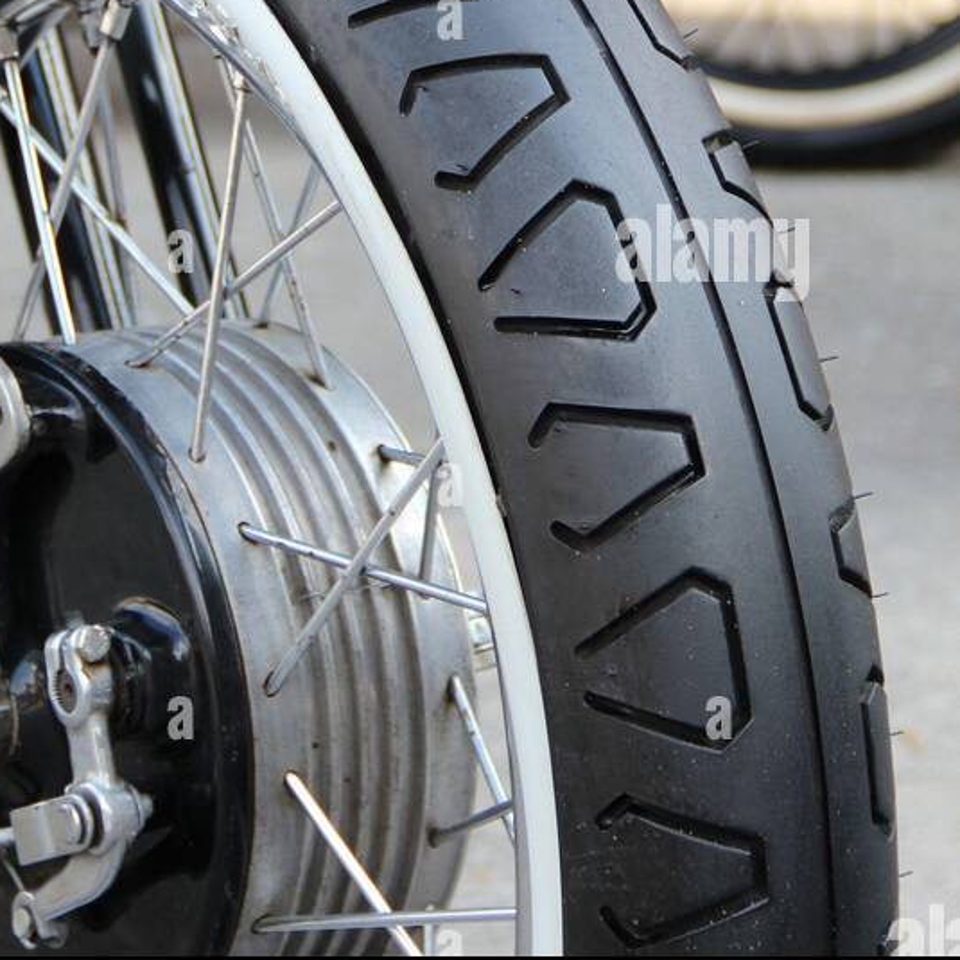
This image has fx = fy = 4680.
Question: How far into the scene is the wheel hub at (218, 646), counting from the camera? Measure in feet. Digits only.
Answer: 5.0

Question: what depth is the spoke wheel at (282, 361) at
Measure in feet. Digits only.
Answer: 5.3

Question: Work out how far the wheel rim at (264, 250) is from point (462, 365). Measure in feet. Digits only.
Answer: 0.9

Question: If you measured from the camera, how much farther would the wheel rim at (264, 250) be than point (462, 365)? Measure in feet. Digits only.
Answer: 0.8

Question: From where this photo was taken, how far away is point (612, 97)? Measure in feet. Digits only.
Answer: 4.7

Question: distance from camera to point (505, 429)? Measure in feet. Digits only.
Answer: 4.6

